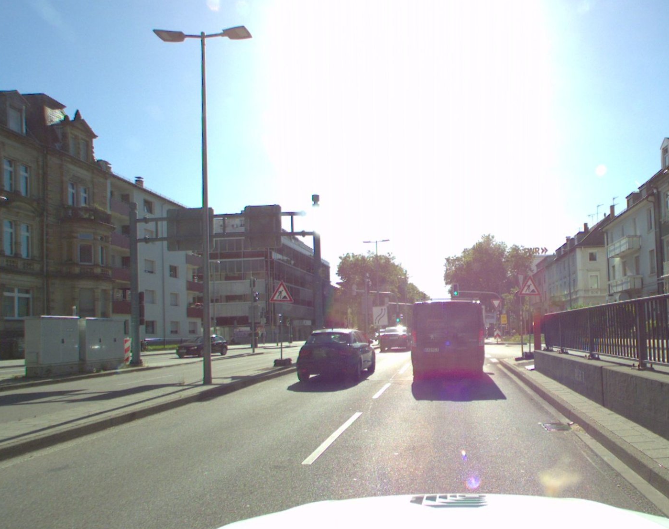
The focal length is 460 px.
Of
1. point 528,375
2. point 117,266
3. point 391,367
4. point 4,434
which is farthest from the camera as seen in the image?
point 117,266

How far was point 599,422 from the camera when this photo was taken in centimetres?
538

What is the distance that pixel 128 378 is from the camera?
18772 mm

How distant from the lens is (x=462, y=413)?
736 centimetres

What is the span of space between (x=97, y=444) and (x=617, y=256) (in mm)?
45496

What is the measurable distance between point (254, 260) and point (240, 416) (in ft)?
221

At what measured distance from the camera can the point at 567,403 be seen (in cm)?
696

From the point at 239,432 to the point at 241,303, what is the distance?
6889 cm

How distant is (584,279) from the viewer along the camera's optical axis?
55.1m

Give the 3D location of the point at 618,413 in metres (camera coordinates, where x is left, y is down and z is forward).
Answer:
(-4.05, 2.07, 5.75)

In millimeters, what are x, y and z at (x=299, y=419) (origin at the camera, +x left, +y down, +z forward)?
(507, 2475, 7574)

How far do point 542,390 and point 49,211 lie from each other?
3757 cm

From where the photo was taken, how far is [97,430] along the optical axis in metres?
7.45

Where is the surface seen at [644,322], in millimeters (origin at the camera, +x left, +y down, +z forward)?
(-4306, 758, 5634)

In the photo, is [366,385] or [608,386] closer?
[608,386]

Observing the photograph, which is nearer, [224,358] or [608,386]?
[608,386]

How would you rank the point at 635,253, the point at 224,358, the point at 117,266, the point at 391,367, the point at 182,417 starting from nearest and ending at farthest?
the point at 182,417 < the point at 391,367 < the point at 224,358 < the point at 635,253 < the point at 117,266

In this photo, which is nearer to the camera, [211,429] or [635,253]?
[211,429]

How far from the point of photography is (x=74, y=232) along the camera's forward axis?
3834cm

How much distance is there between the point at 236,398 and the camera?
401 inches

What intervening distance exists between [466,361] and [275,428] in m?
6.31

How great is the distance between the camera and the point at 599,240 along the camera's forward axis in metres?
55.6

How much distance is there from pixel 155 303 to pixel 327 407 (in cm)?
4213
